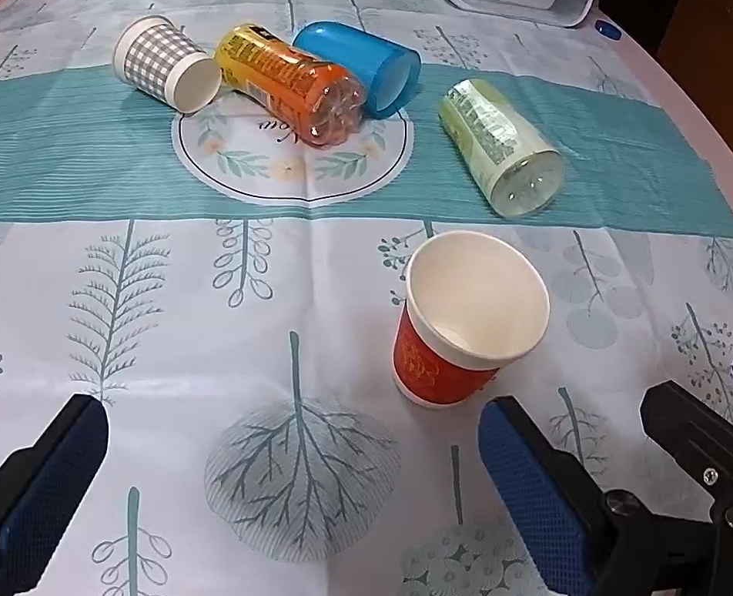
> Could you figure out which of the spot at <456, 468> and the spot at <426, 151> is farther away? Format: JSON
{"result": "spot at <426, 151>"}
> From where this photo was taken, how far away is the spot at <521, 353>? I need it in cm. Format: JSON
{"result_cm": 19.4}
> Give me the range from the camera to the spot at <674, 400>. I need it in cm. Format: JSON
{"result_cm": 12.0}
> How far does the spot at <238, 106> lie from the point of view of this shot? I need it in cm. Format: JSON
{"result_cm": 37.5}
